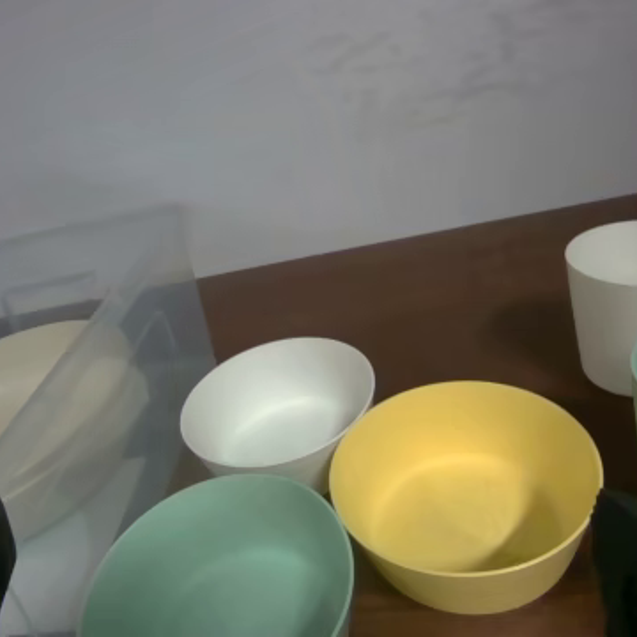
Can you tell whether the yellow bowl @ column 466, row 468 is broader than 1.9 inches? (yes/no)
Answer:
yes
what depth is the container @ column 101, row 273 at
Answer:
17.4 inches
